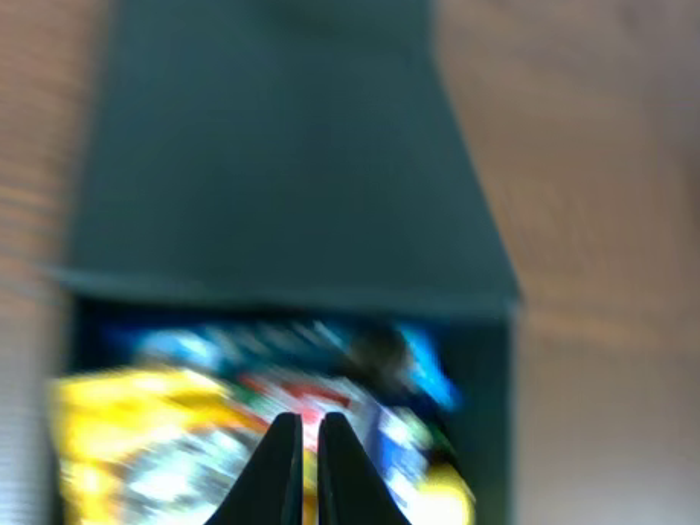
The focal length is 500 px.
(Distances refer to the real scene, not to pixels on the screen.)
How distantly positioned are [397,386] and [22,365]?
0.178 meters

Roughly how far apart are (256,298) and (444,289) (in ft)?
0.275

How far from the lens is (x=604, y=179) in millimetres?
377

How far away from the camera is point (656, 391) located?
1.237 feet

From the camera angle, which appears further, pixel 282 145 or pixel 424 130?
pixel 424 130

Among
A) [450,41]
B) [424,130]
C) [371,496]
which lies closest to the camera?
[371,496]

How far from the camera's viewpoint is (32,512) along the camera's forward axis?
215 mm

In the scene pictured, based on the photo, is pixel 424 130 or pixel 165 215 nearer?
pixel 165 215

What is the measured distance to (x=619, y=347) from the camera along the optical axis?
367mm

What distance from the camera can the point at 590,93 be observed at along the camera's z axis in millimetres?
381

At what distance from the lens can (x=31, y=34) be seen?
0.767ft

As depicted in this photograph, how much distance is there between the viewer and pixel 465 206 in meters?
0.254

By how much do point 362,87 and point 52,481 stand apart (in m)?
0.255

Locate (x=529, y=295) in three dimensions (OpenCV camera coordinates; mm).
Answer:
(119, 22, 340)

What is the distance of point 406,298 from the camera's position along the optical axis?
0.210 metres

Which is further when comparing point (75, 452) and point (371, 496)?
point (75, 452)

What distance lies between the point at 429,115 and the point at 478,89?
75 millimetres

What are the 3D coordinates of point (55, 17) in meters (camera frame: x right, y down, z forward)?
(-0.150, -0.125, 0.239)

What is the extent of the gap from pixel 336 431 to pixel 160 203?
0.449 feet

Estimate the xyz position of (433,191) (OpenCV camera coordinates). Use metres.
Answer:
(0.041, -0.035, 0.252)

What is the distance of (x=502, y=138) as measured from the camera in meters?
0.344

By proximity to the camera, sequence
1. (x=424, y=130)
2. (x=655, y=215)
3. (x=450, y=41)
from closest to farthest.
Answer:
(x=424, y=130), (x=450, y=41), (x=655, y=215)

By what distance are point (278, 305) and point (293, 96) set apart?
0.107m
